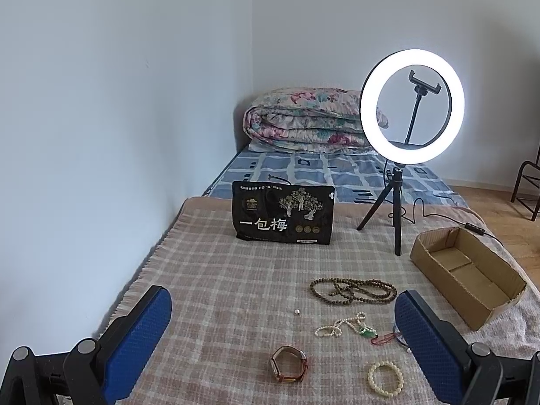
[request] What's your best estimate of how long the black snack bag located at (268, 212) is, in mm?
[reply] 234 mm.
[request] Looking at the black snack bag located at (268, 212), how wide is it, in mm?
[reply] 138 mm.
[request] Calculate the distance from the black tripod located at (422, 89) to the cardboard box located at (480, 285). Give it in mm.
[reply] 443 mm.
